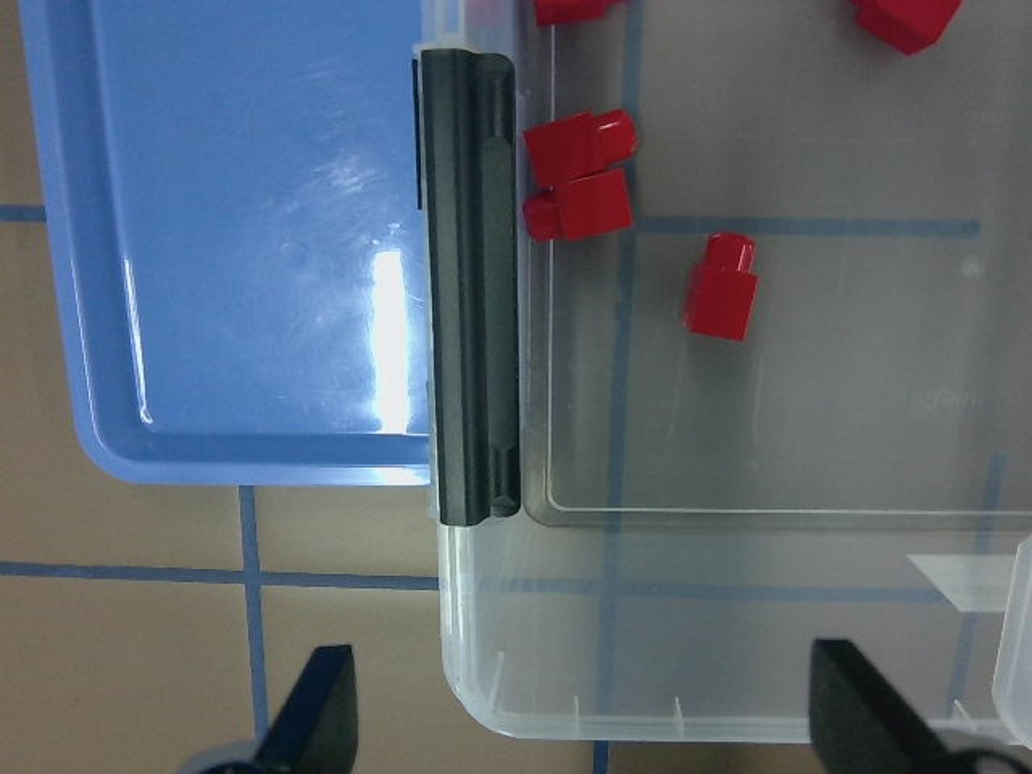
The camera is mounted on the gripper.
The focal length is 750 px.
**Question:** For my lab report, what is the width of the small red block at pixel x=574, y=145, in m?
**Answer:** 0.03m

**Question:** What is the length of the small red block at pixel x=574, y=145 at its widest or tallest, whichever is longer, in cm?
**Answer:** 6cm

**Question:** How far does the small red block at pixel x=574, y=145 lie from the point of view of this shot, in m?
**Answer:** 0.40m

